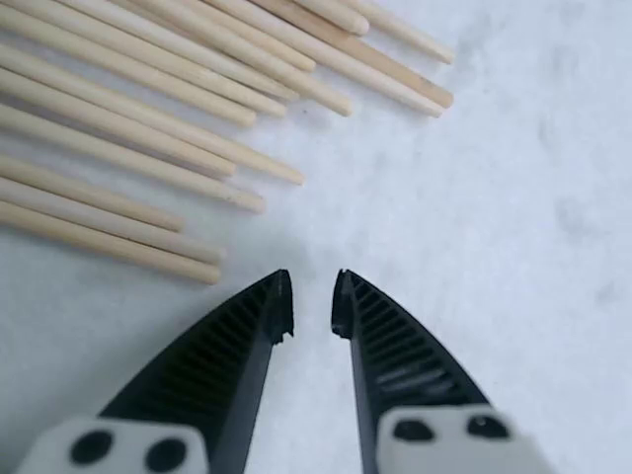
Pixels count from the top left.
> which is deeper the surface at x=526, y=402 or the surface at x=263, y=217
The surface at x=526, y=402.
> Which of the surface at x=517, y=225 and the surface at x=71, y=87 is at the greater distance from the camera?
The surface at x=517, y=225.
> Camera-to-surface at x=541, y=426 range?
175 mm.
